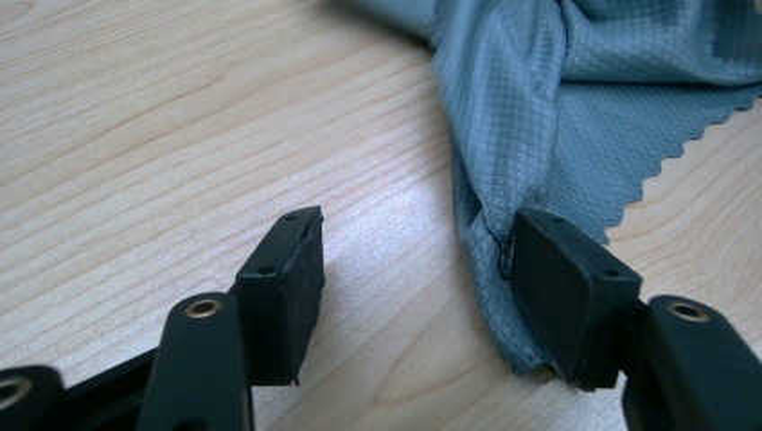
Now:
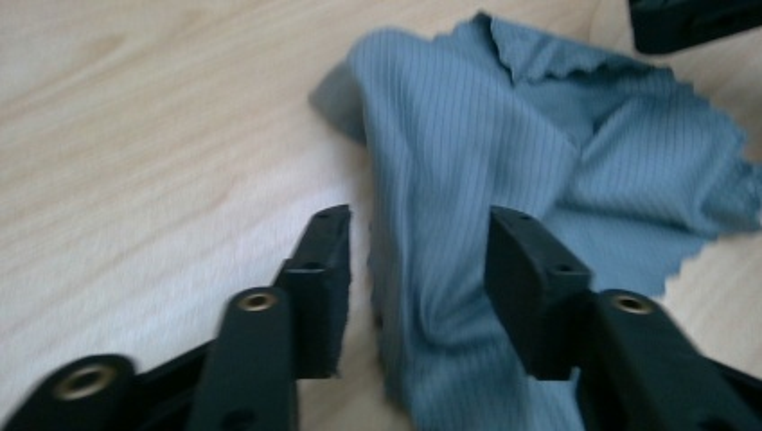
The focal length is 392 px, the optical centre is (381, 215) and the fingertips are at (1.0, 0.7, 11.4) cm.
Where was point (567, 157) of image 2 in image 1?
[562, 18]
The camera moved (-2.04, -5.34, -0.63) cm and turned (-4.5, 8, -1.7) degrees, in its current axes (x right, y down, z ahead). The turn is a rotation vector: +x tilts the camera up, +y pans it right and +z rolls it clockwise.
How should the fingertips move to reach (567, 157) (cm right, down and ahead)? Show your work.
Same point in image 1: (562, 18)
Lens distortion: small
Without the rotation = (562, 18) rotated by (4.5, -8, 1.7) degrees = (511, -5)
Shift in y = -5 − 157 = -162 px
Pixels from centre = -5 − 215 = -220 px
Depth = (focal length × move down − pixels from centre × move ahead) / shift = (392 × (-5.34) − (-220) × (-0.63)) / (-162) = (-2093.28 − 138.6) / (-162) = -2231.88 / (-162) = 13.8 cm
Right of the camera = (x − centre x) × depth / focal length = (567 − 381) × 13.8 / 392 = 6.5 cm
Down from the camera = (y − centre y) × depth / focal length = (157 − 215) × 13.8 / 392 = -2.0 cm
From the fingertips = (right, down, depth) − fingertips = (6.5, -2.0, 13.8) − (1.0, 0.7, 11.4) = (5.5, -2.7, 2.4) cm
Would the fingertips close on that exact spot? no
